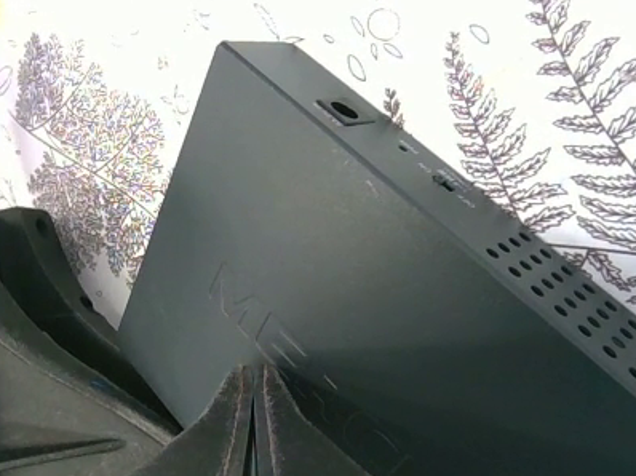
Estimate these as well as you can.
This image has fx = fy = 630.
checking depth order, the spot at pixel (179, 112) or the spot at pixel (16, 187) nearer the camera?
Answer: Of the two, the spot at pixel (179, 112) and the spot at pixel (16, 187), the one nearest the camera is the spot at pixel (179, 112).
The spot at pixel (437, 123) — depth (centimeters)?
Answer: The camera is separated from the spot at pixel (437, 123) by 13.8 cm.
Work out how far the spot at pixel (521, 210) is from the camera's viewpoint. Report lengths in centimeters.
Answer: The camera is separated from the spot at pixel (521, 210) by 13.1 cm.
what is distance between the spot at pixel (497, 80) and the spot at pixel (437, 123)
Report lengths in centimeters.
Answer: As the crow flies, the spot at pixel (497, 80) to the spot at pixel (437, 123) is 1.5 cm.
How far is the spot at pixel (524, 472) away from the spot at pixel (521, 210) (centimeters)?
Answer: Measured in 3D, the distance from the spot at pixel (524, 472) to the spot at pixel (521, 210) is 5.1 cm.
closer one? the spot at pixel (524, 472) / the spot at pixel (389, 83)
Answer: Checking the spot at pixel (524, 472) against the spot at pixel (389, 83), the one with less depth is the spot at pixel (524, 472).
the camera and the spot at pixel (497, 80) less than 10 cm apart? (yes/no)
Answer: no
